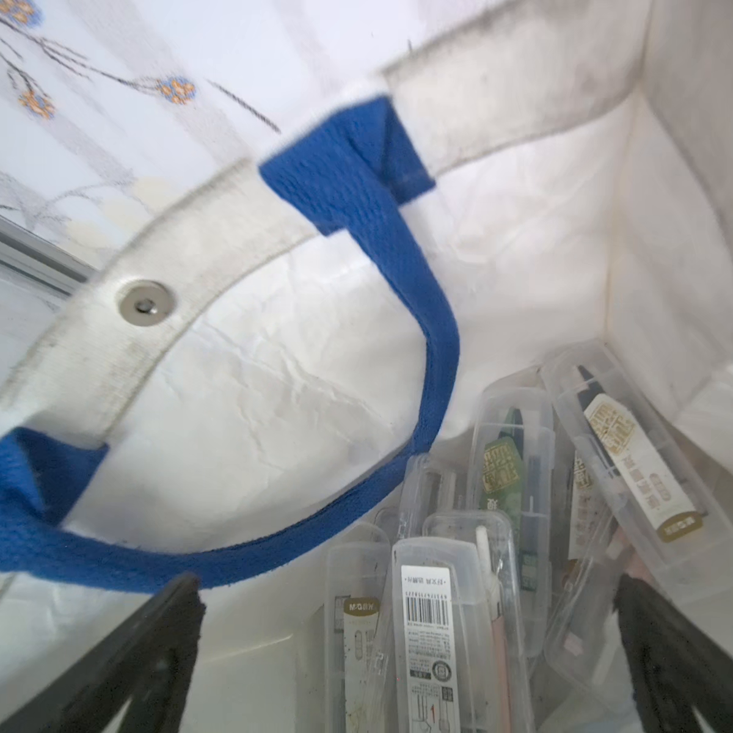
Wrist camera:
The left/right displacement of the canvas bag near [115, 355] relative to the tool tip is 0.095 m left.
The gripper is lined up with the blue handle near [436, 355] once it moves 0.013 m right and 0.004 m up.
The gripper's remaining advance to be level with the blue handle near [436, 355] is 0.111 m.
The camera is separated from the canvas bag near [115, 355] by 0.133 m.
